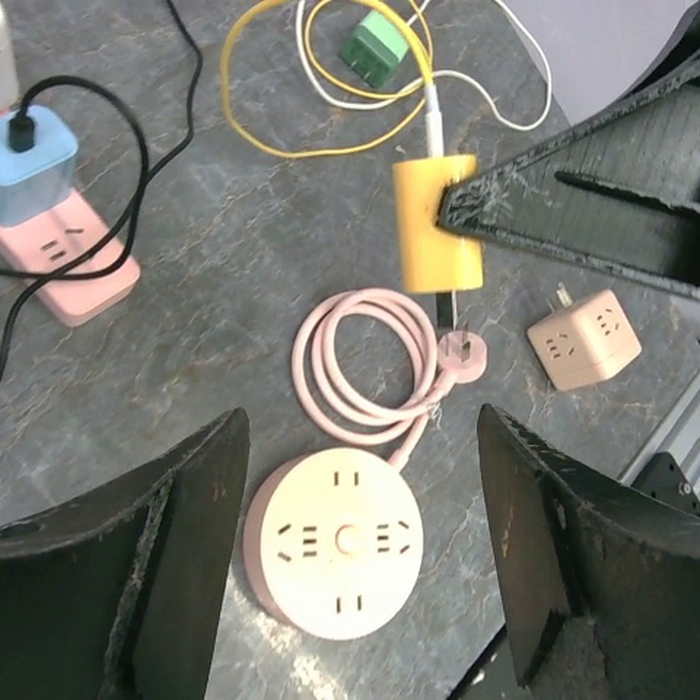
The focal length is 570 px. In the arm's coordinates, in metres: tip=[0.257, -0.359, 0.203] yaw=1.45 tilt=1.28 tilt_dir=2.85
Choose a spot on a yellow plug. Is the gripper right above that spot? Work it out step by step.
Yellow plug: pixel (442, 261)
Going straight down, the gripper lands at: (190, 493)
Offset right in the image ≈ 0.028 m
Offset up in the image ≈ 0.054 m
Image right, in the arm's axes = (cos(yaw), sin(yaw)) = (cos(1.45), sin(1.45)) = (0.121, 0.993)
Image up, in the arm's axes = (-sin(yaw), cos(yaw)) = (-0.993, 0.121)
Move = offset right × image right + offset up × image up = 0.028 × (0.121, 0.993) + 0.054 × (-0.993, 0.121) = (-0.050, 0.034) m
Goal = tip + move = (0.257, -0.359) + (-0.050, 0.034) = (0.207, -0.325) m
Distance to move = √((-0.050)² + 0.034²) = 0.060 m
Lined up (within 0.02 m)? 0.060 ≥ 0.02, so no
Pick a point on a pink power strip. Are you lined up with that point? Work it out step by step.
Pink power strip: pixel (63, 232)
Going straight down, the gripper lands at: (190, 493)
Offset right in the image ≈ -0.083 m
Offset up in the image ≈ 0.118 m
Image right, in the arm's axes = (cos(yaw), sin(yaw)) = (cos(1.45), sin(1.45)) = (0.121, 0.993)
Image up, in the arm's axes = (-sin(yaw), cos(yaw)) = (-0.993, 0.121)
Move = offset right × image right + offset up × image up = -0.083 × (0.121, 0.993) + 0.118 × (-0.993, 0.121) = (-0.127, -0.068) m
Goal = tip + move = (0.257, -0.359) + (-0.127, -0.068) = (0.130, -0.427) m
Distance to move = √((-0.127)² + (-0.068)²) = 0.144 m
Lined up (within 0.02 m)? 0.144 ≥ 0.02, so no
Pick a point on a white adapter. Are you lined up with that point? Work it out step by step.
White adapter: pixel (585, 343)
Going straight down, the gripper lands at: (190, 493)
Offset right in the image ≈ 0.262 m
Offset up in the image ≈ 0.116 m
Image right, in the arm's axes = (cos(yaw), sin(yaw)) = (cos(1.45), sin(1.45)) = (0.121, 0.993)
Image up, in the arm's axes = (-sin(yaw), cos(yaw)) = (-0.993, 0.121)
Move = offset right × image right + offset up × image up = 0.262 × (0.121, 0.993) + 0.116 × (-0.993, 0.121) = (-0.083, 0.274) m
Goal = tip + move = (0.257, -0.359) + (-0.083, 0.274) = (0.174, -0.085) m
Distance to move = √((-0.083)² + 0.274²) = 0.286 m
Lined up (within 0.02 m)? 0.286 ≥ 0.02, so no
